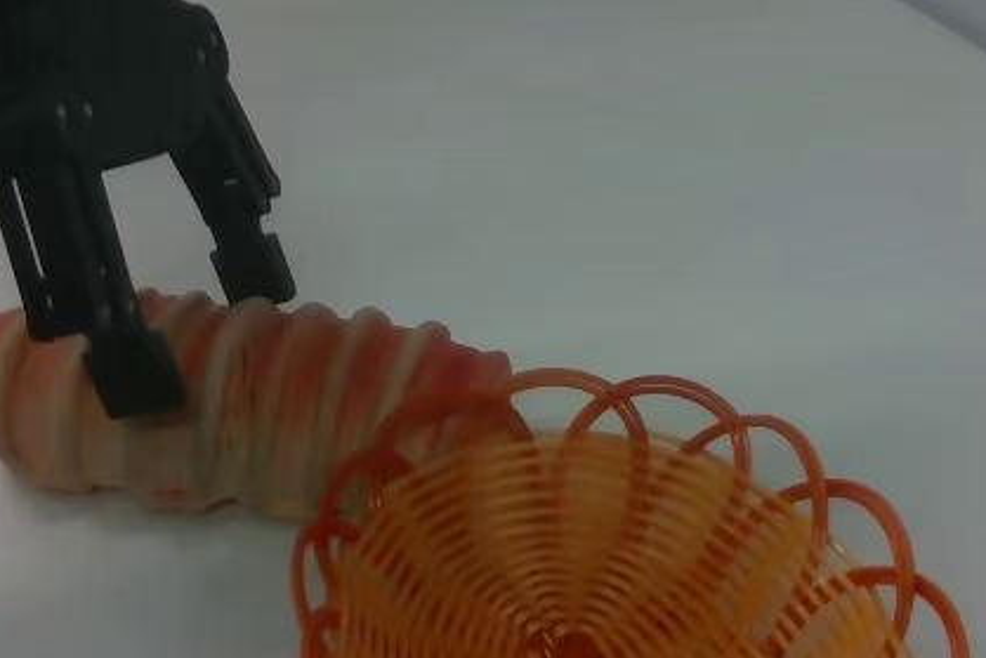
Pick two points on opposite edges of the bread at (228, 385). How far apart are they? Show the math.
Physical span ≈ 5.3 cm
Endpoints: (216, 507), (236, 307)
Apparent span = sqrt((236 - 216)^2 + (507 - 307)^2) = 201 px
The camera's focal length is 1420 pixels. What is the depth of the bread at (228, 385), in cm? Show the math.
Depth = focal length * physical span / apparent span = 1420 * 5.3 / 201 = 37.4 cm
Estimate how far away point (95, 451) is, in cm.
36.6
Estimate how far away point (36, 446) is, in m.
0.365
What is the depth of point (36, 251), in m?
0.305
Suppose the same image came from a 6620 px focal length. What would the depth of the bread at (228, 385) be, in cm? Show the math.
Depth = focal length * physical span / apparent span = 6620 * 5.3 / 201 = 174.6 cm
